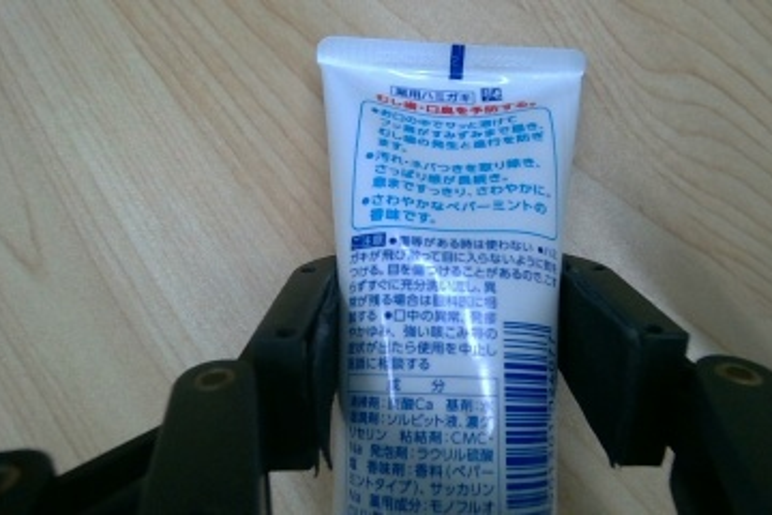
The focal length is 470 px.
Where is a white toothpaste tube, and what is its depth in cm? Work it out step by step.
Location: (451, 183)
Edges: (339, 275), (560, 275)
Size in the image = 560 − 339 = 221 px
True size ≈ 3.9 cm
Depth = focal length × true size ÷ size in the image = 470 × 3.9 ÷ 221 = 8.3 cm
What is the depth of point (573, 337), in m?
0.08
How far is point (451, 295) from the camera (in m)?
0.08
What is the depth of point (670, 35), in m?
0.12
